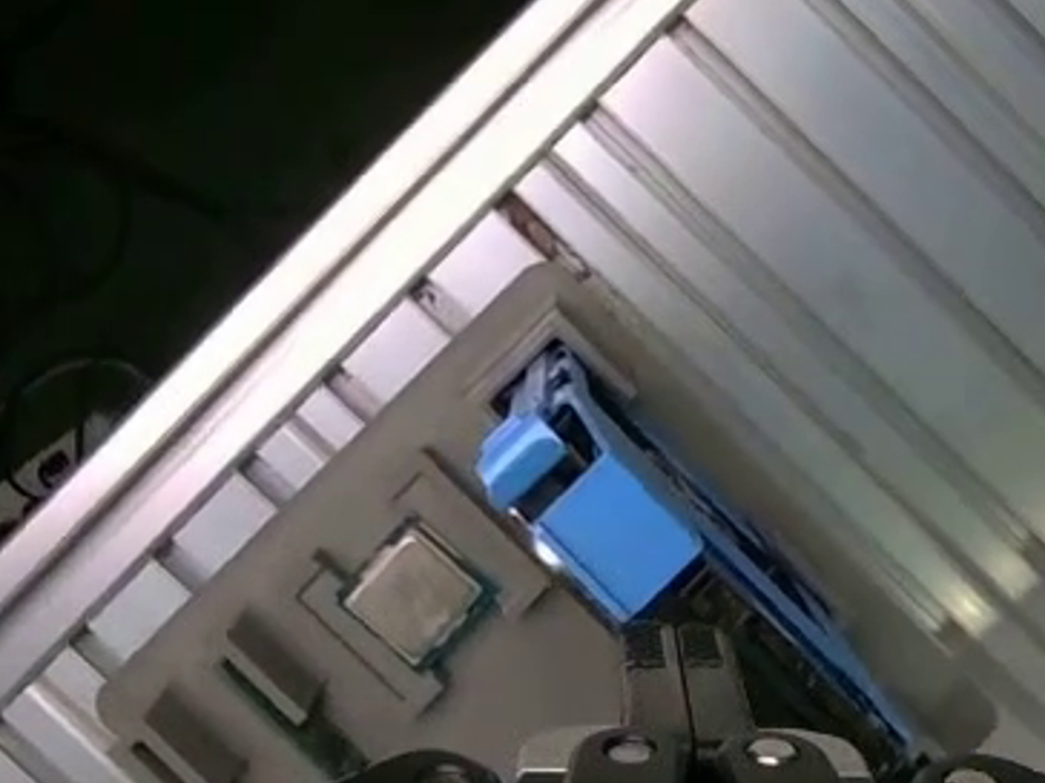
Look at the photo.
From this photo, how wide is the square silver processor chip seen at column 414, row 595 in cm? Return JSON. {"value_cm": 3.5}
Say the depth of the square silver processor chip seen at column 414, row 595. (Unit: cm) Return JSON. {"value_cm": 35.0}
